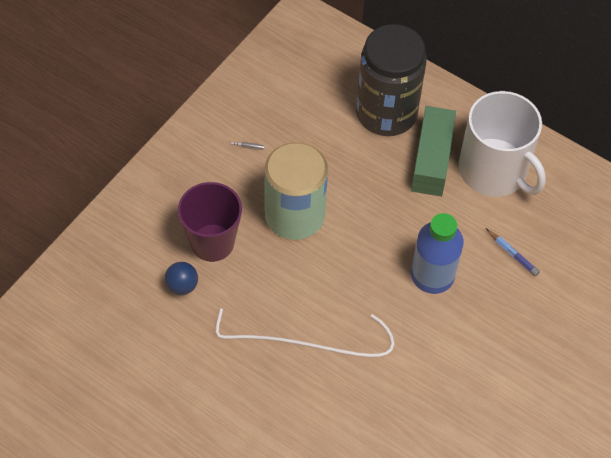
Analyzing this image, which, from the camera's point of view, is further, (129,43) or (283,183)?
(129,43)

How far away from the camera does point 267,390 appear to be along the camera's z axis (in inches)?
58.87

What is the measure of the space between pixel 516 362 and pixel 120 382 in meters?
0.458

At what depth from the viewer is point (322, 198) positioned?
1542 mm

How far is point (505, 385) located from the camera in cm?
150.5

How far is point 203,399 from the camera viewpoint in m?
1.488

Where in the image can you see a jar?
(390, 79)

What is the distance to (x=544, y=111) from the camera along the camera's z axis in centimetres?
203.4

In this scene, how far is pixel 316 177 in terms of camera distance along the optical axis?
1.513 meters

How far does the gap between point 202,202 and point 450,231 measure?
303 millimetres

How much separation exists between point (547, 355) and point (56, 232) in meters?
1.273

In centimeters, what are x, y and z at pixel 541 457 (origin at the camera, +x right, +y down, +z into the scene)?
(26.4, 25.5, 146.1)

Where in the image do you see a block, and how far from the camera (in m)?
(434, 151), 1.617 m

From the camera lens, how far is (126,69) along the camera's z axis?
273.8 centimetres

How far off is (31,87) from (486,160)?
139.4 centimetres

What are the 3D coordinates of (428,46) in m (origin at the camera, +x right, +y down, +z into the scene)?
(0.197, -0.292, 2.091)

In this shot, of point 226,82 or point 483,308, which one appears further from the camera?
point 226,82

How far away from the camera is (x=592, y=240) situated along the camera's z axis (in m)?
1.606

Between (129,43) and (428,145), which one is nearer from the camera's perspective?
(428,145)
